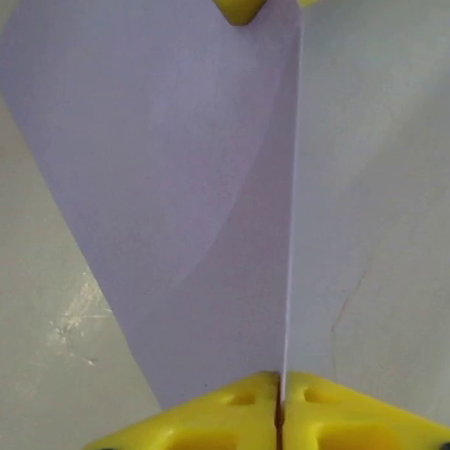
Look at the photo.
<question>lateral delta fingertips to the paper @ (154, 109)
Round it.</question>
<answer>left by 4 centimeters</answer>
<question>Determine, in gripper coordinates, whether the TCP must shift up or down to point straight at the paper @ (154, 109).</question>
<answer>up</answer>
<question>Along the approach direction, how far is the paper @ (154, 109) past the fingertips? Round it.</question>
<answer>7 centimeters</answer>
